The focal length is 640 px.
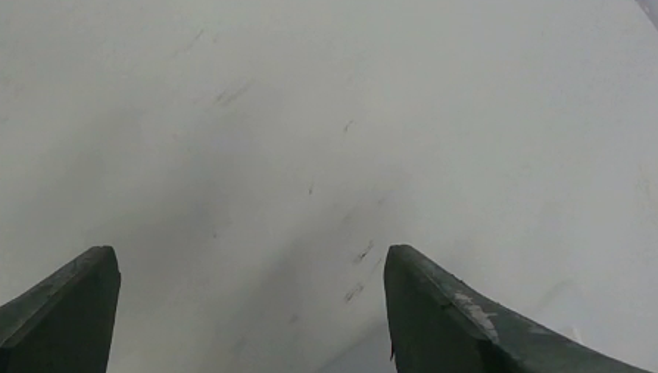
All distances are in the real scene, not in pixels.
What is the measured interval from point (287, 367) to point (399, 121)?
11.1 centimetres

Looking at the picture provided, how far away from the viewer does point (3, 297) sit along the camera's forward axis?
180 mm

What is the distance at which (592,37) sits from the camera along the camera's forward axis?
0.352 metres

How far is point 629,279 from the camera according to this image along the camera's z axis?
0.338 meters

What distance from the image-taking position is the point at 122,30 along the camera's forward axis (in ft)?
0.694

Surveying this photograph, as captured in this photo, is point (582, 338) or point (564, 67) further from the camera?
point (564, 67)

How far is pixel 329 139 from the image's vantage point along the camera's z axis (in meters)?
0.251

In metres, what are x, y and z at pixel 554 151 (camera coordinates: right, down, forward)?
(0.108, -0.017, 0.321)

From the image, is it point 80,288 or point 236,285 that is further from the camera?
point 236,285

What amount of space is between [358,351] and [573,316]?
0.403ft

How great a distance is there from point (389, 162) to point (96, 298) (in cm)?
16.3

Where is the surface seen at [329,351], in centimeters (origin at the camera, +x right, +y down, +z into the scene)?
(-0.1, 6.1, 23.8)

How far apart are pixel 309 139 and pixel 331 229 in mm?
36

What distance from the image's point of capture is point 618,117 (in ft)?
1.159

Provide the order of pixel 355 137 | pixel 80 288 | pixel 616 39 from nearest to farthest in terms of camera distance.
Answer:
pixel 80 288
pixel 355 137
pixel 616 39

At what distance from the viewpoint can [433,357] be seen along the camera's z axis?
0.367 feet

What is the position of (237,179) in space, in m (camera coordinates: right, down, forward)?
(-0.033, -0.003, 0.227)

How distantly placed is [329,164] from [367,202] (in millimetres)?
23

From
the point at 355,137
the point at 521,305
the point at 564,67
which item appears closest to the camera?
the point at 355,137

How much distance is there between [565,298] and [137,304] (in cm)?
20.5

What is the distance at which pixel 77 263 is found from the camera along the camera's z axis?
0.408 feet

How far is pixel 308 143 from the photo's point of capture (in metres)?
0.246

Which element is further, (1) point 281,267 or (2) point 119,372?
(1) point 281,267
